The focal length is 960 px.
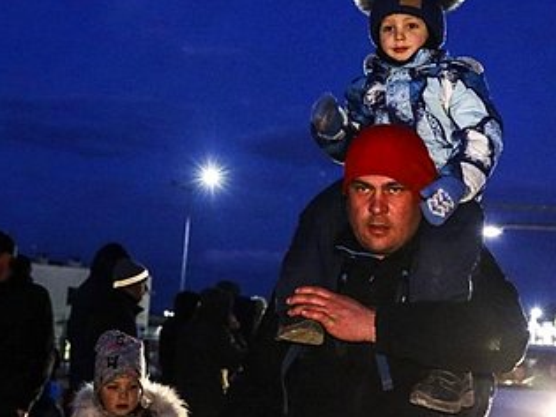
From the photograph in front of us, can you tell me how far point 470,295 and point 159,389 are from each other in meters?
2.29

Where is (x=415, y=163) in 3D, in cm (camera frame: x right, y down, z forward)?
(38, -12, 265)

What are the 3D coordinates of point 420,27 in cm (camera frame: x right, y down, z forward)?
(49, -61, 332)

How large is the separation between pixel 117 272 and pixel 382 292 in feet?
14.8

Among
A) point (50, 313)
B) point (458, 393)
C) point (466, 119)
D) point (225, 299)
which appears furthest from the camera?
point (225, 299)

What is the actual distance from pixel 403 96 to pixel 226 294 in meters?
6.48

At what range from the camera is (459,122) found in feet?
10.00

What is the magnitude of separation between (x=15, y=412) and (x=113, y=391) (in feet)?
6.88

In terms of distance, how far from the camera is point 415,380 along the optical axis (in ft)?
7.96

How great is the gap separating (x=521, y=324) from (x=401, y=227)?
1.34ft

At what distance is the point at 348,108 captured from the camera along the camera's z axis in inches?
132

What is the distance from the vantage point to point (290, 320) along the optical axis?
8.15 ft

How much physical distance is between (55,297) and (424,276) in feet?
245

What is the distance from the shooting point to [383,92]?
323cm

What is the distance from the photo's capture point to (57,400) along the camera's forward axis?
9.76 m

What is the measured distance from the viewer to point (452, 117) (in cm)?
308

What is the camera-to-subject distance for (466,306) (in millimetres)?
2423

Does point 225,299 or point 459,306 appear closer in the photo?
point 459,306

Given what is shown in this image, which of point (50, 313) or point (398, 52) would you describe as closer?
point (398, 52)

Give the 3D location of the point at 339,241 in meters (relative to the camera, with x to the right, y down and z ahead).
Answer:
(0.17, 0.09, 2.71)

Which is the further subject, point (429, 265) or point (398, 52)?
point (398, 52)

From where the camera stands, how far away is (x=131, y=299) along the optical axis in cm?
696

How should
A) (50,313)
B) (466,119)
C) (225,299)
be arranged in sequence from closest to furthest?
(466,119), (50,313), (225,299)
